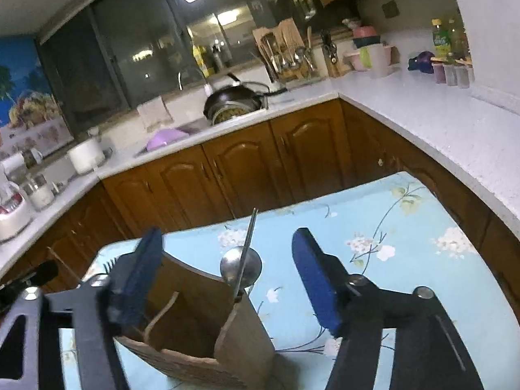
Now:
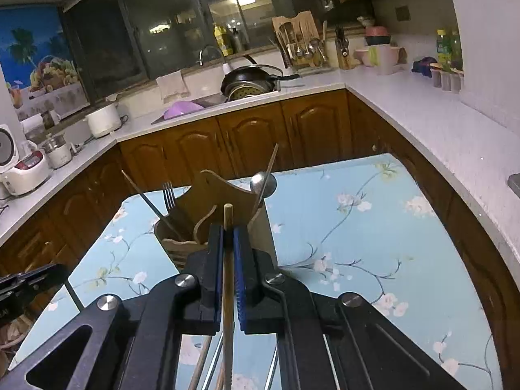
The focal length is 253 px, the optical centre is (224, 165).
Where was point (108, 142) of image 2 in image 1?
[90, 179]
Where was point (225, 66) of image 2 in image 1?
[207, 87]
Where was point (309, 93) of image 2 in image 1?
[300, 108]
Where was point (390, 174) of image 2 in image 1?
[412, 202]
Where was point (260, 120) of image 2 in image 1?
[249, 144]
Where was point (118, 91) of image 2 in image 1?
[100, 123]
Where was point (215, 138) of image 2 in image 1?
[202, 168]
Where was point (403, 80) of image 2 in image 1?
[400, 80]
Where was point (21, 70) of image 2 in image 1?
[0, 107]
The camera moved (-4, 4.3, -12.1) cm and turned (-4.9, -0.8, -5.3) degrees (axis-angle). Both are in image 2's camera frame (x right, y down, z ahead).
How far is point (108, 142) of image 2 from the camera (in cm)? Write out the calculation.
Match in image 1: (90, 179)
Lens distortion: too large to triangulate
Depth ~ 151.6 cm
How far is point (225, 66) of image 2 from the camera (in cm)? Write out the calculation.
Match in image 1: (207, 87)
Lens distortion: too large to triangulate
Depth ~ 159.1 cm
